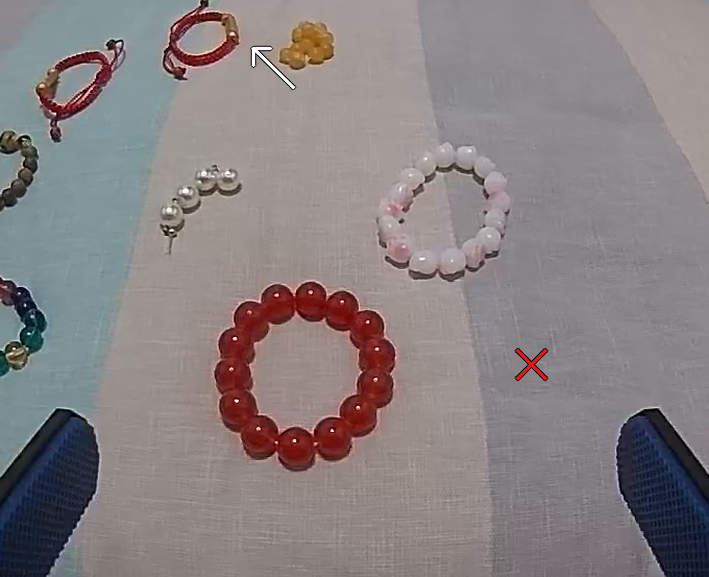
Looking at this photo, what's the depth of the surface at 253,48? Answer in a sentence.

Along the camera's viewing axis, the surface at 253,48 is 0.39 m out.

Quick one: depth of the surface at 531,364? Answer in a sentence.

The depth of the surface at 531,364 is 0.25 m.

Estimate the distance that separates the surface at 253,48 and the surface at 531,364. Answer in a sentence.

In the real scene, the surface at 253,48 and the surface at 531,364 are separated by 0.27 m, point to point.

